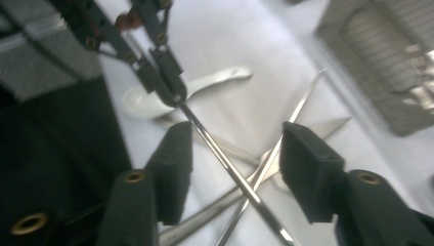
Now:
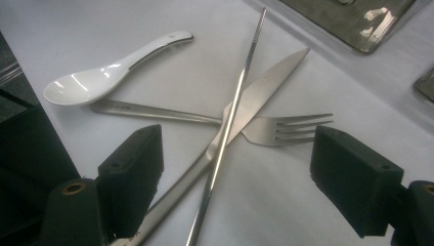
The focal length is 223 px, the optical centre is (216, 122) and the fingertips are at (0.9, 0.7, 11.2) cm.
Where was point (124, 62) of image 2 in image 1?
[189, 86]
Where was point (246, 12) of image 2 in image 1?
[303, 63]
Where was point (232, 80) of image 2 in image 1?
[275, 127]
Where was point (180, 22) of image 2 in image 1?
[243, 58]
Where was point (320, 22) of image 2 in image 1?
[369, 92]
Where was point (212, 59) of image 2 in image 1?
[262, 102]
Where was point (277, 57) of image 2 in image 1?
[320, 116]
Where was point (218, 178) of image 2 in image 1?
[249, 205]
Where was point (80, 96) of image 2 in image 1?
[149, 107]
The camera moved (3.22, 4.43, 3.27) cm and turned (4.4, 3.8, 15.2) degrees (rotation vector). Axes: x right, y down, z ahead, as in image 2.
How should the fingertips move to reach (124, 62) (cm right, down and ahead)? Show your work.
Match in image 1: (189, 86)
Lens distortion: small
With the camera's turn undone = (189, 86) rotated by (-4.4, -3.8, -15.2) degrees = (168, 113)
Shift in y = 113 - 62 = 51 px
Pixels from centre = 113 - 122 = -9 px
Depth = (focal length * move down - pixels from centre * move ahead) / shift = (223 * 4.43 - (-9) * 3.27) / 51 = (987.89 - (-29.43)) / 51 = 1017.32 / 51 = 19.9 cm
Right of the camera = (x - centre x) * depth / focal length = (124 - 216) * 19.9 / 223 = -8.2 cm
Down from the camera = (y - centre y) * depth / focal length = (62 - 122) * 19.9 / 223 = -5.4 cm
From the fingertips = (right, down, depth) - fingertips = (-8.2, -5.4, 19.9) - (0.9, 0.7, 11.2) = (-9.1, -6.1, 8.7) cm
Between the fingers? no
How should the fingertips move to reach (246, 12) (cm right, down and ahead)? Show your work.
Match in image 1: (303, 63)
Lens distortion: small
With the camera's turn undone = (303, 63) rotated by (-4.4, -3.8, -15.2) degrees = (270, 64)
Shift in y = 64 - 12 = 52 px
Pixels from centre = 64 - 122 = -58 px
Depth = (focal length * move down - pixels from centre * move ahead) / shift = (223 * 4.43 - (-58) * 3.27) / 52 = (987.89 - (-189.66)) / 52 = 1177.55 / 52 = 22.6 cm
Right of the camera = (x - centre x) * depth / focal length = (246 - 216) * 22.6 / 223 = 3.0 cm
Down from the camera = (y - centre y) * depth / focal length = (12 - 122) * 22.6 / 223 = -11.1 cm
From the fingertips = (right, down, depth) - fingertips = (3.0, -11.1, 22.6) - (0.9, 0.7, 11.2) = (2.1, -11.8, 11.4) cm
Between the fingers? no
